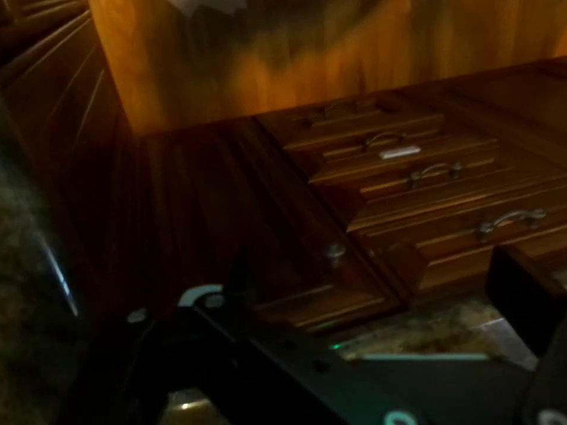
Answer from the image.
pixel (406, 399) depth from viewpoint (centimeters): 8.1
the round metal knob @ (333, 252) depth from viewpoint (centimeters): 52.7
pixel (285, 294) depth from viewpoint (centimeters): 48.3
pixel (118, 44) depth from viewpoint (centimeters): 104.5
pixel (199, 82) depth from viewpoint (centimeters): 113.7
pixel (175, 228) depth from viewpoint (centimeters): 64.5
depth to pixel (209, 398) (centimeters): 11.3
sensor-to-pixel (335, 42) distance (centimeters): 116.6
